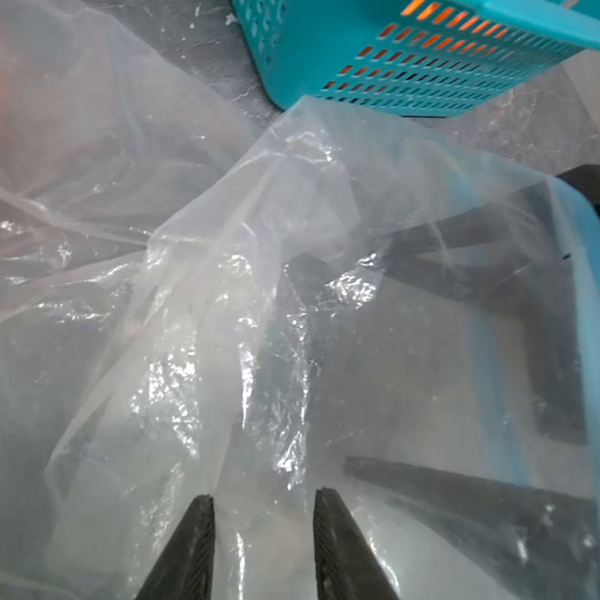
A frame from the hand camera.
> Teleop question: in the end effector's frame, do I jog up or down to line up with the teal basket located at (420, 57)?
up
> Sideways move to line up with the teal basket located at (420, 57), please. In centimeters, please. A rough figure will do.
8 centimeters to the right
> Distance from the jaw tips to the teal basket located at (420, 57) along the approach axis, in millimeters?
166 millimeters
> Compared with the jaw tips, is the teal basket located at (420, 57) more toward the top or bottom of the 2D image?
top
